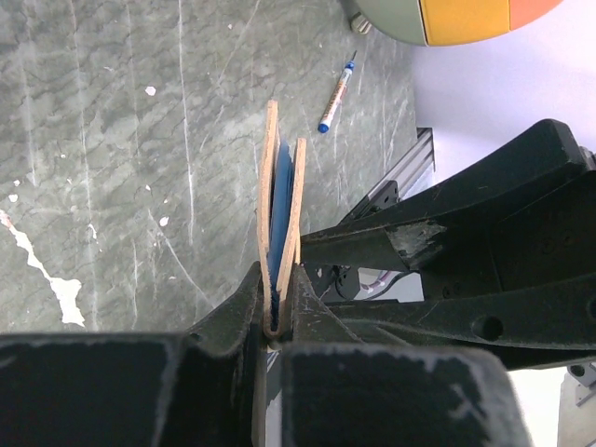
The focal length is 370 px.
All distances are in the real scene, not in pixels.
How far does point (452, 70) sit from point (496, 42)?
0.077 metres

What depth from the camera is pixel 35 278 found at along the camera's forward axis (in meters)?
0.216

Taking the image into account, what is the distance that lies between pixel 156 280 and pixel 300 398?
273 mm

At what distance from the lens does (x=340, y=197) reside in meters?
0.479

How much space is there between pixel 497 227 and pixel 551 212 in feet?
0.076

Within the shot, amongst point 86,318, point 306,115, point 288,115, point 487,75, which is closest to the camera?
point 86,318

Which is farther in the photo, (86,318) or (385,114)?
(385,114)

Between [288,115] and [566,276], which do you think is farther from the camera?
[288,115]

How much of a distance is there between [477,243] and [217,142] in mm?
222

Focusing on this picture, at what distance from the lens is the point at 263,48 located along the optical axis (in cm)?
33.7

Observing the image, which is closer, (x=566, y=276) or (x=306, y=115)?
(x=566, y=276)

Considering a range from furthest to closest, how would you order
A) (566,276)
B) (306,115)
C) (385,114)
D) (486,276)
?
(385,114) → (306,115) → (486,276) → (566,276)

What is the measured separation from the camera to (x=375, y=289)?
58.4 cm

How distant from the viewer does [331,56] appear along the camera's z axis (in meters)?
0.423

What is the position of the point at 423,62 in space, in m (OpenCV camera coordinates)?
(0.226, -0.293, 0.650)

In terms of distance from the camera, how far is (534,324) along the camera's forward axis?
115 mm

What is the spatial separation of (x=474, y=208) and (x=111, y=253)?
226mm

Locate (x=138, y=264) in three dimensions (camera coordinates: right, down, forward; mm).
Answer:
(-117, 29, 267)

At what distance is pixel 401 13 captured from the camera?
0.387 metres

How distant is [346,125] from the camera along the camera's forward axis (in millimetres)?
471

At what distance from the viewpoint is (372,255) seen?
179 millimetres

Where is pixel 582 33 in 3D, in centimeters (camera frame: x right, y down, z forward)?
(40.1, -27.0, 50.9)

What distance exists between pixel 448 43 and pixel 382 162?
20.3cm
